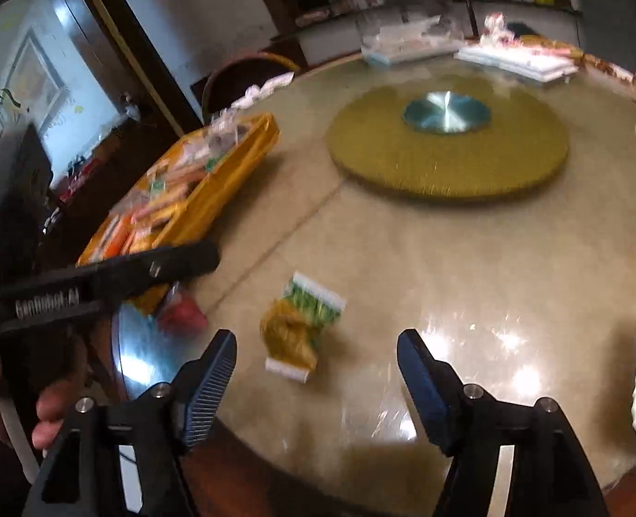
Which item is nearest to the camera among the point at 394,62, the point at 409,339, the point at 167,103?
the point at 409,339

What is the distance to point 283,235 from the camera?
11.66 inches

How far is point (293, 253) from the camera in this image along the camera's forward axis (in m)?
0.274

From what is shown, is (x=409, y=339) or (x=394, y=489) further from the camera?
(x=394, y=489)

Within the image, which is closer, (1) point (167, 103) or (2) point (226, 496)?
(2) point (226, 496)

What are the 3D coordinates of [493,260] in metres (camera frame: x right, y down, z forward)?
(0.139, 0.001, 0.194)

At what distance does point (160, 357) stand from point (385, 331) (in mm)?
224

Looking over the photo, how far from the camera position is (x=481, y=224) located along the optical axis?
0.712 feet

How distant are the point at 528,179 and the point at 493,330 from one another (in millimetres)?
149

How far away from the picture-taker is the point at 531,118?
0.250 metres

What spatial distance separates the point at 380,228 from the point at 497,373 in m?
0.161

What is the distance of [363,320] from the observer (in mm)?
206

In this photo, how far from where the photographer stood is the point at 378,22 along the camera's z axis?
0.477m

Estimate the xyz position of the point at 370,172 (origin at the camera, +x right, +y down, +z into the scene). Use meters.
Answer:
(0.055, -0.089, 0.281)

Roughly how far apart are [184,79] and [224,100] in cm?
35.2

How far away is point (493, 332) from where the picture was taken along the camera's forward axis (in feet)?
0.535

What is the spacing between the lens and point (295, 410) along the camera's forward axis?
0.179 m

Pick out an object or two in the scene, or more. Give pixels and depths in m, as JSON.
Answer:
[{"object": "bench", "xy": [479, 258], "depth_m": 0.200}, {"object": "red wrapper", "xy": [184, 315], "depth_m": 0.252}, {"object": "green-and-yellow packet", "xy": [301, 324], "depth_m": 0.154}]
